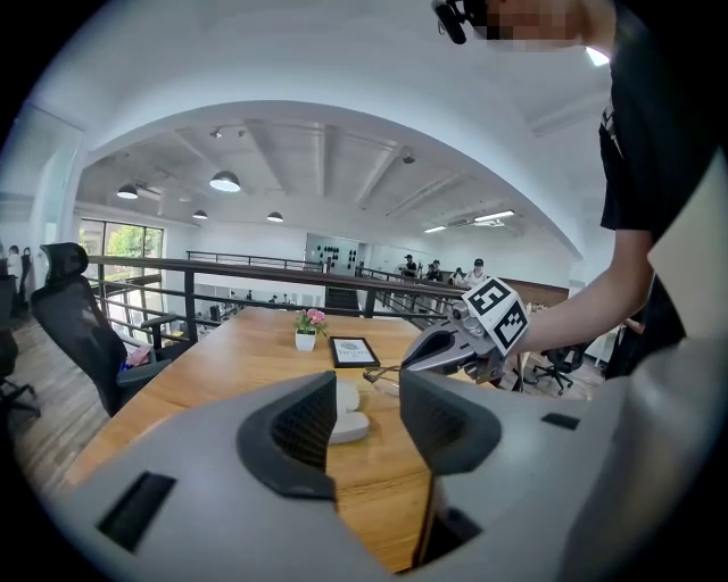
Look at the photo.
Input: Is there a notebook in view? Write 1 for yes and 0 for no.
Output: 0
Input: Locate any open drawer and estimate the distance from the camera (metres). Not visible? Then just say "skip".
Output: skip
